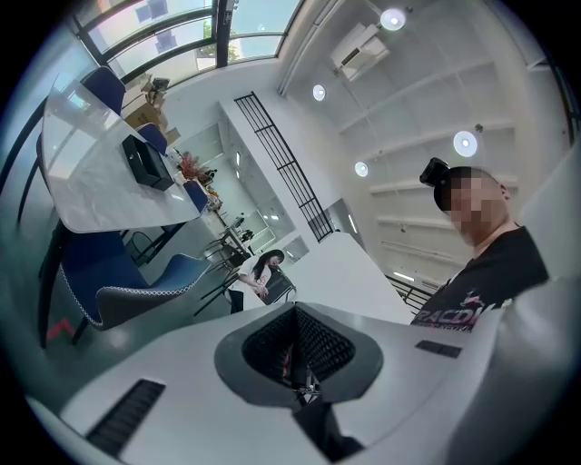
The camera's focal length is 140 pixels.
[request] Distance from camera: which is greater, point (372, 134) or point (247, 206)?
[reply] point (247, 206)
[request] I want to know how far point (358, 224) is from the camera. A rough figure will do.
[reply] 5.3 metres
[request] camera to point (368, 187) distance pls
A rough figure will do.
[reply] 5.2 metres
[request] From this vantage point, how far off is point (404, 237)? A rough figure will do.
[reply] 4.9 metres
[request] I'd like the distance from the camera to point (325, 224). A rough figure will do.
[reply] 5.0 metres
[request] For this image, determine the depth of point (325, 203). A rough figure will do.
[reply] 4.8 metres
